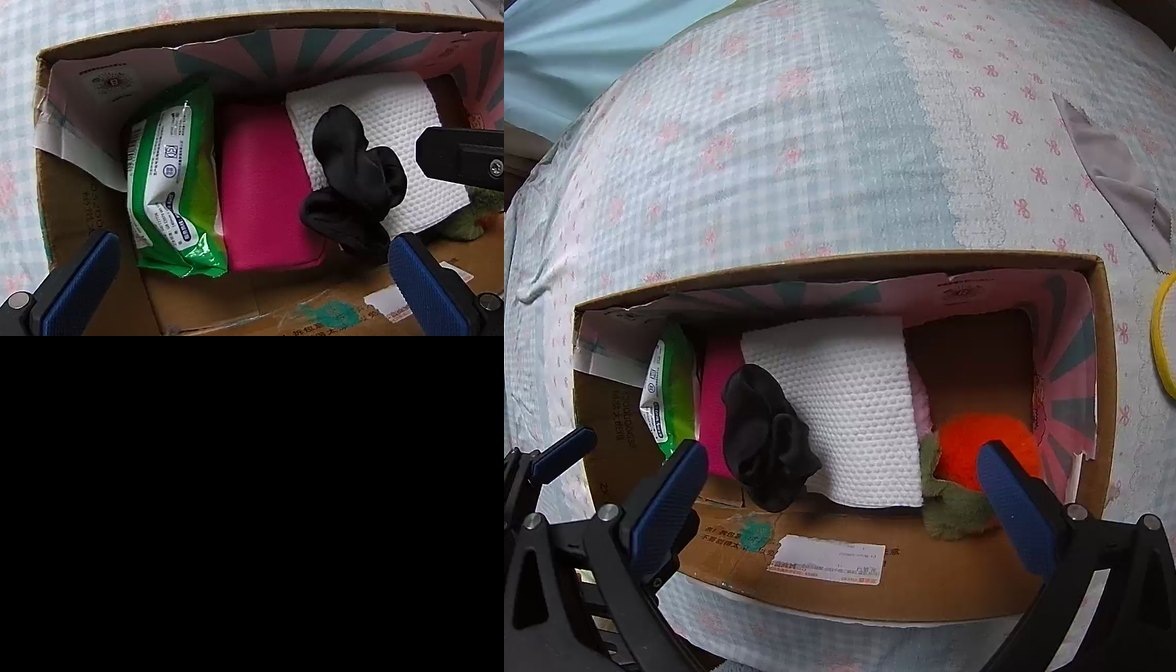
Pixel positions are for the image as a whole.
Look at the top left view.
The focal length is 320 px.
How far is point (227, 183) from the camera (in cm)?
18.1
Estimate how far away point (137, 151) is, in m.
0.170
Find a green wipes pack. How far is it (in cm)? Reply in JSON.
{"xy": [175, 183], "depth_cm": 15.8}
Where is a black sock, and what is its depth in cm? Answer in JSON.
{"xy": [354, 183], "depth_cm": 15.3}
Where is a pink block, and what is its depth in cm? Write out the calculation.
Position in the image: (269, 189)
Endpoints: (260, 104), (277, 271)
Span in the image = √((277 − 260)² + (271 − 104)²) = 168 px
Real span ≈ 9.7 cm
Depth = focal length × real span / span in the image = 320 × 9.7 / 168 = 18.5 cm
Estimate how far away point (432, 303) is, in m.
0.074
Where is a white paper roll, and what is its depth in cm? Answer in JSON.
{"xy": [380, 121], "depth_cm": 18.5}
